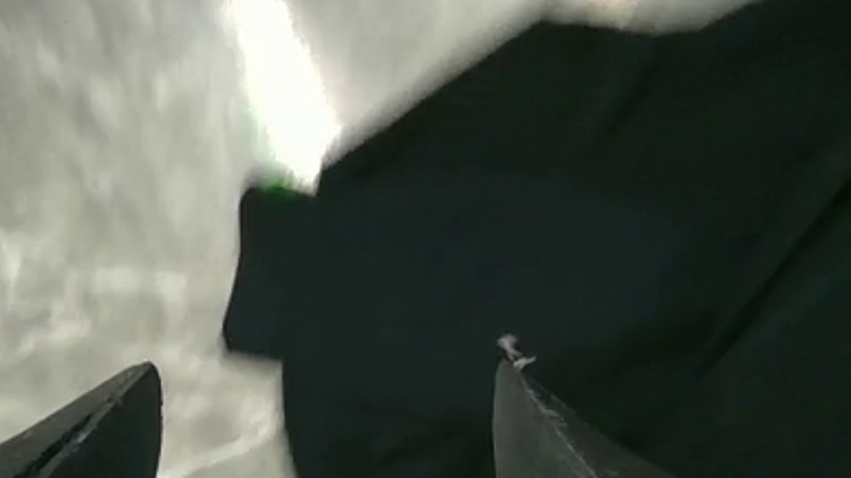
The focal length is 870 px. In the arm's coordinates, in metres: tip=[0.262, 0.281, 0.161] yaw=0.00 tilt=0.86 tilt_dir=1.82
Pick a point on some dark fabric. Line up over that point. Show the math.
Dark fabric: at (750, 230)
Spot straight below the gripper: (463, 316)
Offset right in the image: about 0.086 m
Offset up in the image: about 0.028 m
Image right, in the arm's axes = (cos(yaw), sin(yaw)) = (cos(0.00), sin(0.00)) = (1.000, 0.000)
Image up, in the arm's axes = (-sin(yaw), cos(yaw)) = (0.000, 1.000)
Move = offset right * image right + offset up * image up = 0.086 * (1.000, 0.000) + 0.028 * (0.000, 1.000) = (0.086, 0.028) m
Target = tip + move = (0.262, 0.281) + (0.086, 0.028) = (0.348, 0.309) m
Length of the move = sqrt(0.086^2 + 0.028^2) = 0.090 m
Already lined up (within 0.02 m)? 0.090 >= 0.02, so no
